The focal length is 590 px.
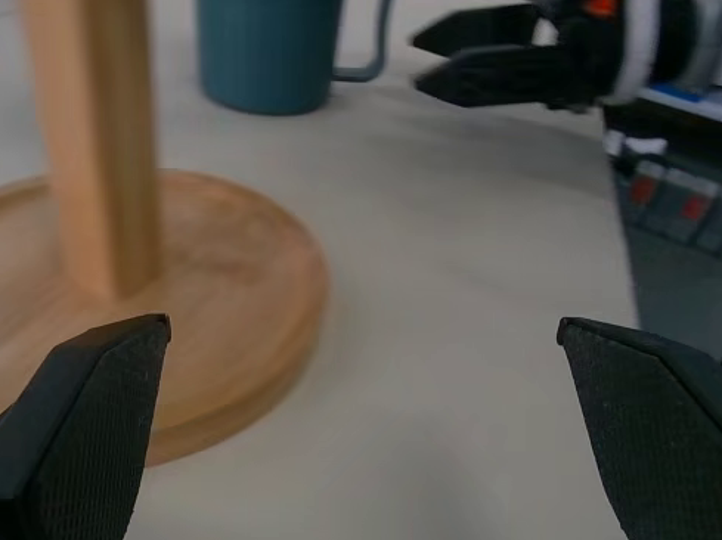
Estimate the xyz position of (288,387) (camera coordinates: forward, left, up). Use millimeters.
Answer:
(158, 20, -32)

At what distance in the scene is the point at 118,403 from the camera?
7.7cm

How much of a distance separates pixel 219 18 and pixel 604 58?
0.613ft

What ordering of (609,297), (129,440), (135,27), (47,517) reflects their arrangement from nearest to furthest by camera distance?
(47,517) → (129,440) → (135,27) → (609,297)

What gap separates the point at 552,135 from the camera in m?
0.348

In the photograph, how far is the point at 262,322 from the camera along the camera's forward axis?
0.163 metres

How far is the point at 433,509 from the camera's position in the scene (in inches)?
5.38

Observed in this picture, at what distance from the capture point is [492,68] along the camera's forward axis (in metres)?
0.296

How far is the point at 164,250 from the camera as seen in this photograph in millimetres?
171

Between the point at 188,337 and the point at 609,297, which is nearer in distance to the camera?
the point at 188,337

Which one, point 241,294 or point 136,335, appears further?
point 241,294

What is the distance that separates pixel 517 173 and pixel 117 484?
0.854 ft

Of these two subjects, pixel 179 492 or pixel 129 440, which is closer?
pixel 129 440

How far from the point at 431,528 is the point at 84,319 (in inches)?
4.08

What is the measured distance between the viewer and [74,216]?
146mm

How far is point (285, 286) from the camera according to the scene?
0.177 meters

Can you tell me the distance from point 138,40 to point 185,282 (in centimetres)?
7.0

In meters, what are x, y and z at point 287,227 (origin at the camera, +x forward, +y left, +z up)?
(0.201, 0.026, 0.014)

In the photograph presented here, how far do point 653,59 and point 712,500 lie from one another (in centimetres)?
27.5

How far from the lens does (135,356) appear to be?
3.35 inches

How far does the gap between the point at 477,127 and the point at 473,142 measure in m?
0.023

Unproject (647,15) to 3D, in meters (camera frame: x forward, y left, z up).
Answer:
(0.278, -0.131, 0.117)

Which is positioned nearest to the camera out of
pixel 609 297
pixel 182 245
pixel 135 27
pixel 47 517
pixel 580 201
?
pixel 47 517
